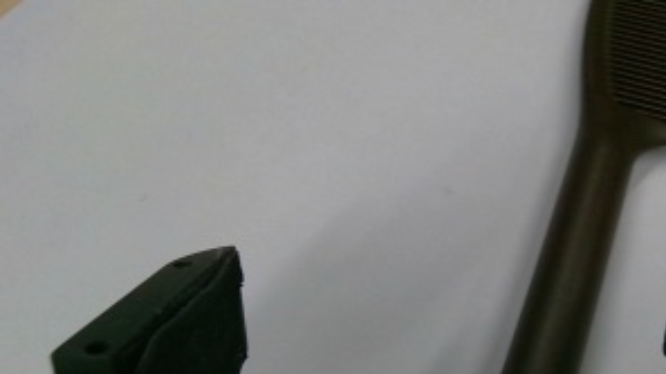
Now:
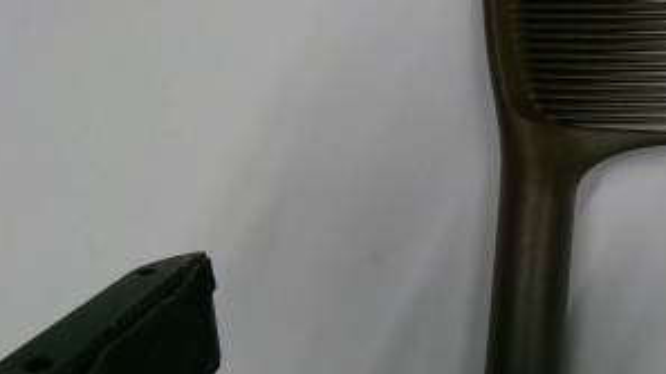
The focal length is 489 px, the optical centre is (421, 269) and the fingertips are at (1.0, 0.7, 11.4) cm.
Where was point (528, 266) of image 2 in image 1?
[584, 217]
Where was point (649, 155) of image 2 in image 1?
out of view
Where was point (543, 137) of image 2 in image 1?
[615, 114]
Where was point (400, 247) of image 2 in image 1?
[470, 187]
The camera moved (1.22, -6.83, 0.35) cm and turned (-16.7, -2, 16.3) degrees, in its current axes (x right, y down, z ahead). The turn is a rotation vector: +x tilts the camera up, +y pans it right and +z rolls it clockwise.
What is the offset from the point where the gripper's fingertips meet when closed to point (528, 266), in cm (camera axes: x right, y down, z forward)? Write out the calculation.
In image 1: (584, 217)
Lens distortion: small
Without the rotation = (584, 217) rotated by (16.7, 2, -16.3) degrees = (574, 11)
Disparity in y = 11 − 266 = -255 px
Pixels from centre = 11 − 269 = -258 px
Depth = (focal length × move down − pixels from centre × move ahead) ÷ disparity = (489 × (-6.83) − (-258) × 0.35) ÷ (-255) = (-3339.87 − (-90.3)) ÷ (-255) = -3249.57 ÷ (-255) = 12.7 cm
Right of the camera = (x − centre x) × depth ÷ focal length = (528 − 421) × 12.7 ÷ 489 = 2.8 cm
Down from the camera = (y − centre y) × depth ÷ focal length = (266 − 269) × 12.7 ÷ 489 = -0.1 cm
From the fingertips = (right, down, depth) − fingertips = (2.8, -0.1, 12.7) − (1.0, 0.7, 11.4) = (1.8, -0.8, 1.3) cm
If I closed now, would that point be between the fingertips? no
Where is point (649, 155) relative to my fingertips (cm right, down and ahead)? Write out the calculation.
In image 1: out of view, so can't triangulate
Estimated depth ≈ 12.5 cm
Right of the camera = (x − centre x) × depth ÷ focal length = (649 − 421) × 12.5 ÷ 489 = 5.8 cm
Down from the camera = (y − centre y) × depth ÷ focal length = (155 − 269) × 12.5 ÷ 489 = -2.9 cm
From the fingertips = (right, down, depth) − fingertips = (5.8, -2.9, 12.5) − (1.0, 0.7, 11.4) = (4.8, -3.6, 1.1) cm
If I closed now, would that point be between the fingertips? no
